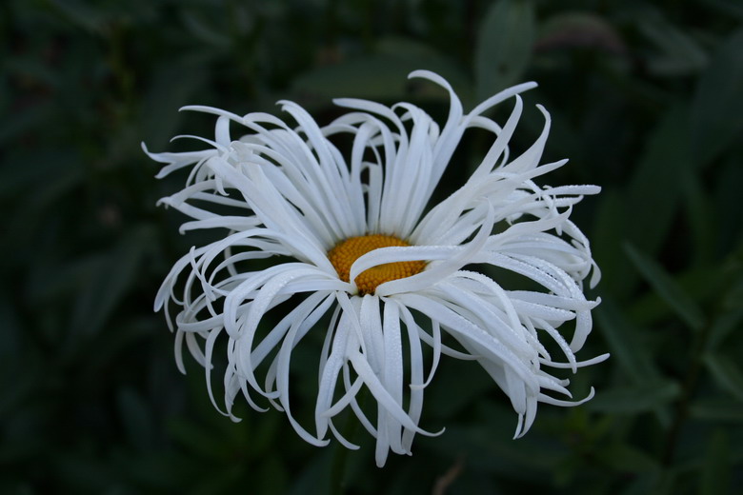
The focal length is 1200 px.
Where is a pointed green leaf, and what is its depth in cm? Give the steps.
Location: (667, 287)
Edges: (626, 244), (701, 326)
Span in pixels = sqrt((701 - 626)**2 + (326 - 244)**2) = 111 px
Actual span ~ 3.2 cm
Distance from the camera = focal length * actual span / span in pixels = 1200 * 3.2 / 111 = 34.6 cm
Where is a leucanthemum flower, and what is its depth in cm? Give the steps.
Location: (375, 261)
Edges: (181, 230), (592, 284)
Span in pixels = sqrt((592 - 181)**2 + (284 - 230)**2) = 415 px
Actual span ~ 9.3 cm
Distance from the camera = focal length * actual span / span in pixels = 1200 * 9.3 / 415 = 26.9 cm
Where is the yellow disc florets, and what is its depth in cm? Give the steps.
Location: (373, 272)
Edges: (328, 255), (424, 267)
Span in pixels = sqrt((424 - 328)**2 + (267 - 255)**2) = 97 px
Actual span ~ 2.3 cm
Distance from the camera = focal length * actual span / span in pixels = 1200 * 2.3 / 97 = 28.5 cm
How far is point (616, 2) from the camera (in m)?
0.485
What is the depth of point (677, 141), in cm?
41.4
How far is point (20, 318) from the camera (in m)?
0.473
